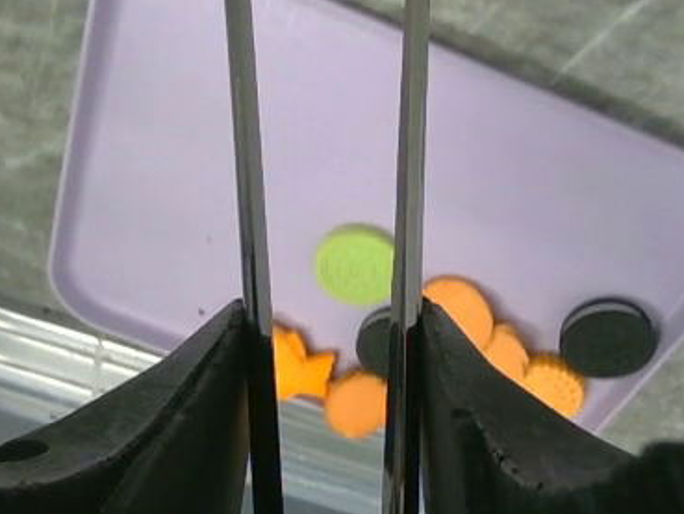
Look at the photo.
Tell me the distance between the surface at (210, 511) and the surface at (139, 301). Round it. Say it as you would aloud. Answer: thirty-three centimetres
Please tell me the depth of the surface at (573, 242) as seen from the camera. Round it. Say it as you would aloud. Answer: thirty-four centimetres
How far is the surface at (210, 511) from where the picture was taken? Round it. Say it as you would aloud. Answer: nine centimetres
Between the surface at (610, 316) and the surface at (139, 301), which is at greater depth? Answer: the surface at (139, 301)
